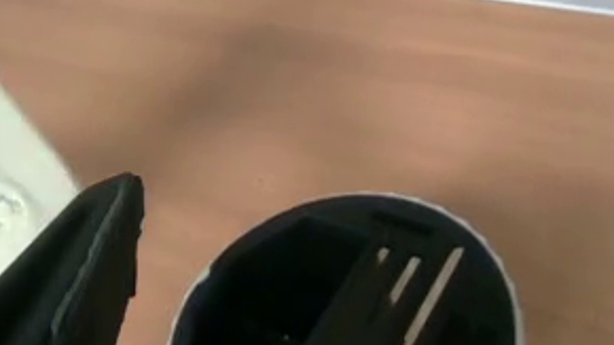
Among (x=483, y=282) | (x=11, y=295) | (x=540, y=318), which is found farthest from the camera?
(x=540, y=318)

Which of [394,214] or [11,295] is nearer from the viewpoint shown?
[11,295]

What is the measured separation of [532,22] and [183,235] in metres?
0.40

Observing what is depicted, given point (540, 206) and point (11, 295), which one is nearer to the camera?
point (11, 295)

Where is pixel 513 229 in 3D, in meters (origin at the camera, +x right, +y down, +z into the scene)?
(0.165, 0.046, 0.539)

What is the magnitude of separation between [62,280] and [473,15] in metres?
0.68

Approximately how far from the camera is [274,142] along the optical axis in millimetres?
701

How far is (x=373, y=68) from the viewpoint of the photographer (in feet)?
2.42

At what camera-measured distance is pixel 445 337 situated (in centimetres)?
26.5

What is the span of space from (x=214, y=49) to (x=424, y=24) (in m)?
0.26

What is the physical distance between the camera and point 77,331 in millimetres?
97

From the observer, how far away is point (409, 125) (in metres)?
0.66

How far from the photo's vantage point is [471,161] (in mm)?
607

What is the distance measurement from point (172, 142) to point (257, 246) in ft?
1.49

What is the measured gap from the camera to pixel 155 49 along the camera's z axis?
881mm

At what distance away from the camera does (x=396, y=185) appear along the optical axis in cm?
60.2

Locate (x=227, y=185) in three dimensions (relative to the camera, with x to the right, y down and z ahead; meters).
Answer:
(-0.075, 0.013, 0.676)

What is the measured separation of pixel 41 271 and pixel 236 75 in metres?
0.71

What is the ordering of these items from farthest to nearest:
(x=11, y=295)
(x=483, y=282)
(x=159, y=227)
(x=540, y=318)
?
1. (x=159, y=227)
2. (x=540, y=318)
3. (x=483, y=282)
4. (x=11, y=295)

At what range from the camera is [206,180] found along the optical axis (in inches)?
27.08

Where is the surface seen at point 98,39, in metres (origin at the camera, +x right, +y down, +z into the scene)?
(-0.269, -0.173, 0.936)

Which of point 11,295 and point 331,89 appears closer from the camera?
point 11,295

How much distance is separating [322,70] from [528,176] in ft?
0.91
